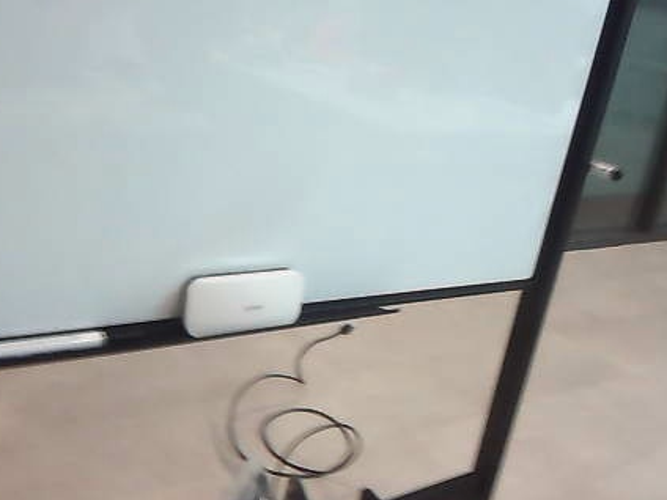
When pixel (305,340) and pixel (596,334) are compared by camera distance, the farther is pixel (596,334).
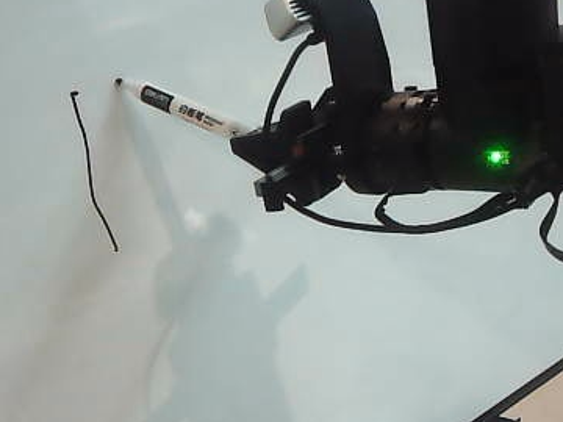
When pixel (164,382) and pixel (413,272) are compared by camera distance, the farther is pixel (413,272).
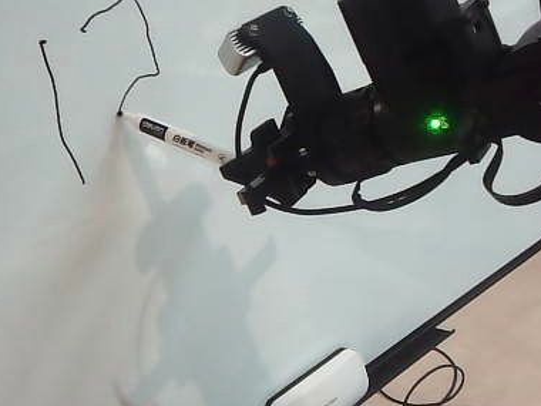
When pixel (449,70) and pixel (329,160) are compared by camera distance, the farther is pixel (329,160).
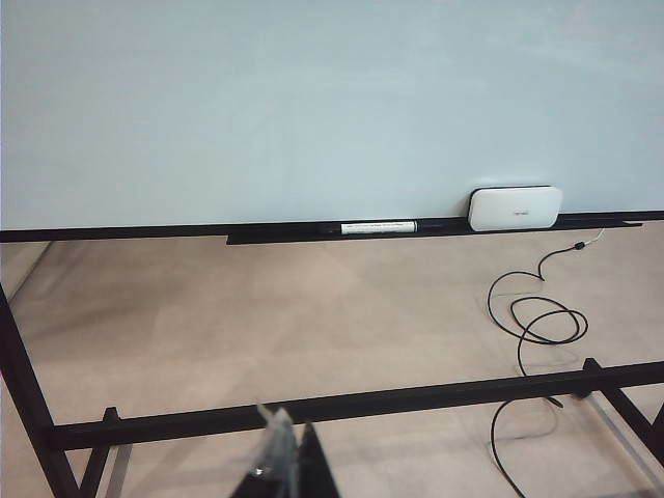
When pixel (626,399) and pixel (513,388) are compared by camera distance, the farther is pixel (626,399).
